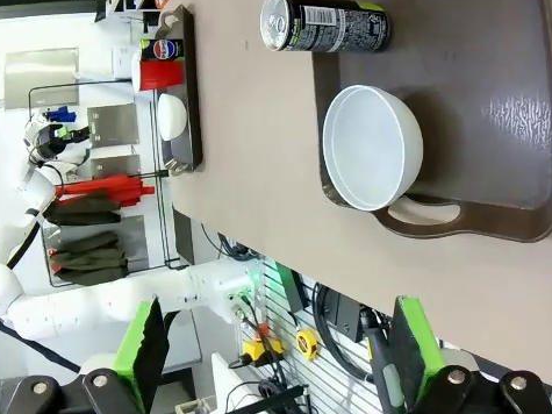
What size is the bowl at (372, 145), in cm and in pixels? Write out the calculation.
Physical span ~ 11.3 cm
Edge pixels: (373, 87), (373, 211)
Apparent span = 211 - 87 = 124 px
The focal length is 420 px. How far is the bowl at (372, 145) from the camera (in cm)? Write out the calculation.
Distance = focal length * physical span / apparent span = 420 * 11.3 / 124 = 38.3 cm
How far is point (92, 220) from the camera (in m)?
4.02
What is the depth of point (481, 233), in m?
0.30
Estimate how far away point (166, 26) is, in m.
1.02
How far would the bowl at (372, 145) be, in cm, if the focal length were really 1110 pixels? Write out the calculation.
Distance = focal length * physical span / apparent span = 1110 * 11.3 / 124 = 101.2 cm
